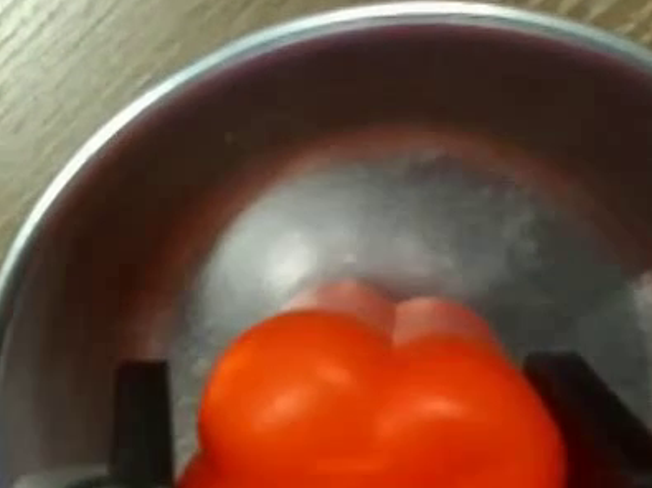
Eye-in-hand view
* **the red-orange bell pepper seen at (368, 437)–the silver bowl seen at (459, 81) distance:** 67 mm
* **the spot at (494, 282) camera distance:** 205 mm
* **Distance (the spot at (406, 271), the spot at (332, 427)):** 67 mm
